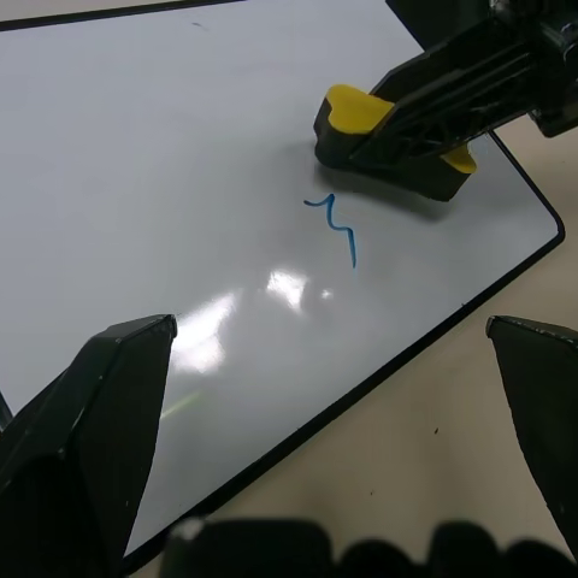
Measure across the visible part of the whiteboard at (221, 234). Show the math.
Physical size ≈ 19.8 cm
Edges: (59, 25), (351, 401)
Size in the image = sqrt((351 - 59)^2 + (401 - 25)^2) = 476 px
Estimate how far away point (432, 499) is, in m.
0.155
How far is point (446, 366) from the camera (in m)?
0.194
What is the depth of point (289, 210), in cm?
20.1
